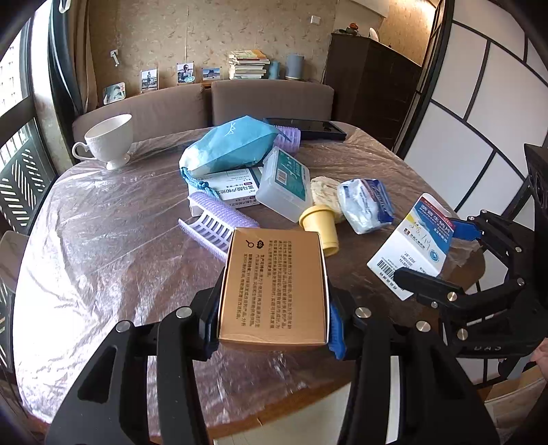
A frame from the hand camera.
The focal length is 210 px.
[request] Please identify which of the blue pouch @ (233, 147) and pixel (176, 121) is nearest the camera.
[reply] Of the blue pouch @ (233, 147) and pixel (176, 121), the one in front from the camera's view is the blue pouch @ (233, 147).
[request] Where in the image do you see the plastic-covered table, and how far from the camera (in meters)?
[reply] (103, 240), 0.170m
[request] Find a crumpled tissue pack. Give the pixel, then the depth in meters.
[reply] (365, 205), 0.193m
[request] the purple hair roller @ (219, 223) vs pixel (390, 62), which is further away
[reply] When the purple hair roller @ (219, 223) and pixel (390, 62) are compared by camera distance, the farther is pixel (390, 62).
